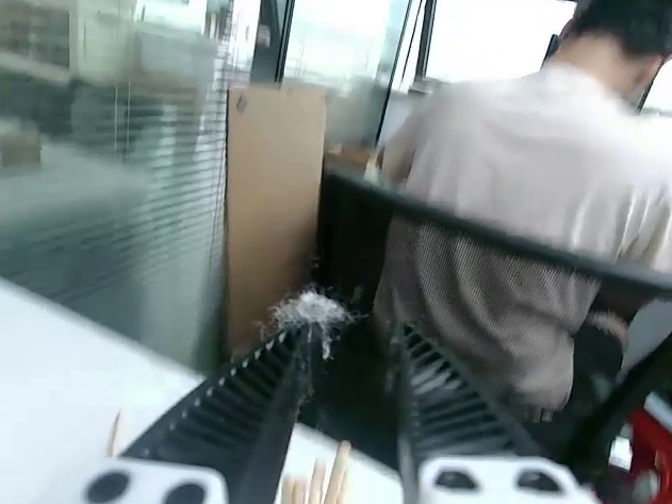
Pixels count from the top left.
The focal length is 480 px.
Query: Estimate how far from the lens the point at (126, 359) is.
Options: 53.6cm | 75.2cm
Result: 53.6cm
Query: For this image, is the camera closer to the point at (248, 377) or not, when compared with the point at (541, 282)?
Options: Yes | No
Result: Yes
Query: What depth would a depth sensor at the camera report for the point at (167, 476)?
Options: 3.5cm | 7.4cm
Result: 7.4cm
Query: Find the depth of the point at (17, 278).
Options: 124.6cm | 83.6cm
Result: 83.6cm
Query: What's the z-distance of the point at (627, 403) from the camera?
Options: 46.2cm | 68.4cm | 101.3cm | 150.1cm
Result: 68.4cm
Query: How far into the scene is the point at (465, 165), counting from the camera?
Options: 73.0cm | 37.1cm
Result: 73.0cm
